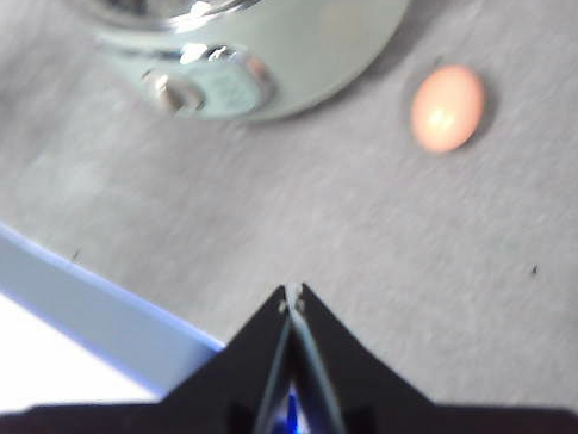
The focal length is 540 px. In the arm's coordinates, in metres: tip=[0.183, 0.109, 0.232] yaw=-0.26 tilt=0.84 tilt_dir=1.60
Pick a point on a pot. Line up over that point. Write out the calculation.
Pot: at (297, 18)
Spot straight below the gripper: (399, 383)
Offset right in the image ≈ -0.032 m
Offset up in the image ≈ 0.191 m
Image right, in the arm's axes = (cos(yaw), sin(yaw)) = (cos(-0.26), sin(-0.26)) = (0.966, -0.257)
Image up, in the arm's axes = (-sin(yaw), cos(yaw)) = (0.257, 0.966)
Move = offset right * image right + offset up * image up = -0.032 * (0.966, -0.257) + 0.191 * (0.257, 0.966) = (0.018, 0.193) m
Goal = tip + move = (0.183, 0.109) + (0.018, 0.193) = (0.201, 0.302) m
Distance to move = sqrt(0.018^2 + 0.193^2) = 0.194 m
Lined up already (within 0.02 m)? 0.194 >= 0.02, so no
